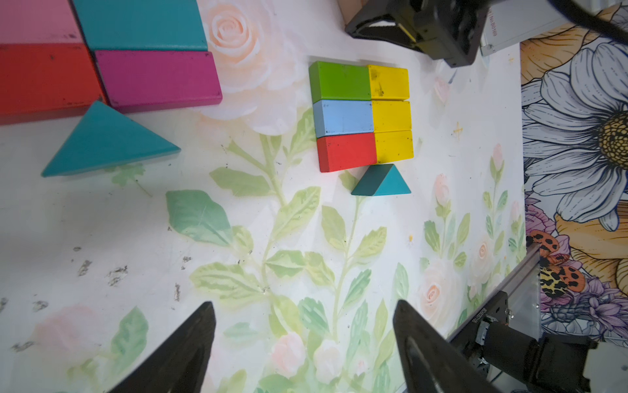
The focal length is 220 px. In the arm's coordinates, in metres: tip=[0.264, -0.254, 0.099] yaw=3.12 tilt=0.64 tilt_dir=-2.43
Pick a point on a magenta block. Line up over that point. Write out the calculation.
Magenta block: pixel (149, 79)
Going straight down, the gripper lands at: (250, 251)
Gap right in the picture ≈ -0.061 m
Gap up in the picture ≈ 0.110 m
Picture right, in the arm's axes = (cos(yaw), sin(yaw)) = (cos(3.12), sin(3.12)) = (-1.000, 0.022)
Picture up, in the arm's axes = (-sin(yaw), cos(yaw)) = (-0.022, -1.000)
Move = gap right × picture right + gap up × picture up = -0.061 × (-1.000, 0.022) + 0.110 × (-0.022, -1.000) = (0.059, -0.111) m
Goal = tip + move = (0.264, -0.254) + (0.059, -0.111) = (0.323, -0.365) m
Length of the move = √(0.059² + (-0.111)²) = 0.126 m
Lined up before moving (within 0.02 m)? 0.126 ≥ 0.02, so no
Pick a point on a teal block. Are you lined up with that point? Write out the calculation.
Teal block: pixel (108, 141)
Going straight down, the gripper lands at: (250, 251)
Gap right in the picture ≈ -0.078 m
Gap up in the picture ≈ 0.072 m
Picture right, in the arm's axes = (cos(yaw), sin(yaw)) = (cos(3.12), sin(3.12)) = (-1.000, 0.022)
Picture up, in the arm's axes = (-sin(yaw), cos(yaw)) = (-0.022, -1.000)
Move = gap right × picture right + gap up × picture up = -0.078 × (-1.000, 0.022) + 0.072 × (-0.022, -1.000) = (0.076, -0.074) m
Goal = tip + move = (0.264, -0.254) + (0.076, -0.074) = (0.340, -0.328) m
Length of the move = √(0.076² + (-0.074)²) = 0.106 m
Lined up (within 0.02 m)? 0.106 ≥ 0.02, so no
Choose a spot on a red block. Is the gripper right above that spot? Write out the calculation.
Red block: pixel (345, 152)
Going straight down, the gripper lands at: (250, 251)
Gap right in the picture ≈ 0.086 m
Gap up in the picture ≈ 0.077 m
Picture right, in the arm's axes = (cos(yaw), sin(yaw)) = (cos(3.12), sin(3.12)) = (-1.000, 0.022)
Picture up, in the arm's axes = (-sin(yaw), cos(yaw)) = (-0.022, -1.000)
Move = gap right × picture right + gap up × picture up = 0.086 × (-1.000, 0.022) + 0.077 × (-0.022, -1.000) = (-0.088, -0.075) m
Goal = tip + move = (0.264, -0.254) + (-0.088, -0.075) = (0.176, -0.329) m
Length of the move = √((-0.088)² + (-0.075)²) = 0.116 m
Lined up (within 0.02 m)? 0.116 ≥ 0.02, so no
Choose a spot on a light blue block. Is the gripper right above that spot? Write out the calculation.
Light blue block: pixel (341, 118)
Going straight down, the gripper lands at: (250, 251)
Gap right in the picture ≈ 0.082 m
Gap up in the picture ≈ 0.106 m
Picture right, in the arm's axes = (cos(yaw), sin(yaw)) = (cos(3.12), sin(3.12)) = (-1.000, 0.022)
Picture up, in the arm's axes = (-sin(yaw), cos(yaw)) = (-0.022, -1.000)
Move = gap right × picture right + gap up × picture up = 0.082 × (-1.000, 0.022) + 0.106 × (-0.022, -1.000) = (-0.084, -0.104) m
Goal = tip + move = (0.264, -0.254) + (-0.084, -0.104) = (0.180, -0.358) m
Length of the move = √((-0.084)² + (-0.104)²) = 0.134 m
Lined up (within 0.02 m)? 0.134 ≥ 0.02, so no
